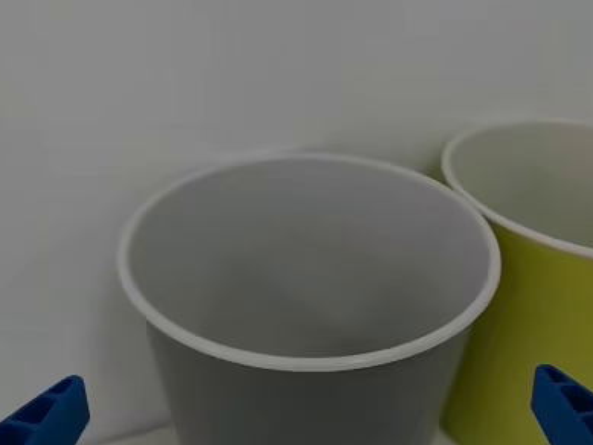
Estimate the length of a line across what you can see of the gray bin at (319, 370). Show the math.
True size ~ 17.4 cm
Edge pixels: (129, 295), (434, 415)
Size in pixels = sqrt((434 - 129)**2 + (415 - 295)**2) = 328 px
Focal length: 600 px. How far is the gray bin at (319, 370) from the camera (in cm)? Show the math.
Depth = focal length * true size / size in pixels = 600 * 17.4 / 328 = 31.8 cm
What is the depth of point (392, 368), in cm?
26.2
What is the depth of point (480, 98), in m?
0.467
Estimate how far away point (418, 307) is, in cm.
41.0
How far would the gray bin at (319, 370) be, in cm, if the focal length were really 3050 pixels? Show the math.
Depth = focal length * true size / size in pixels = 3050 * 17.4 / 328 = 161.8 cm
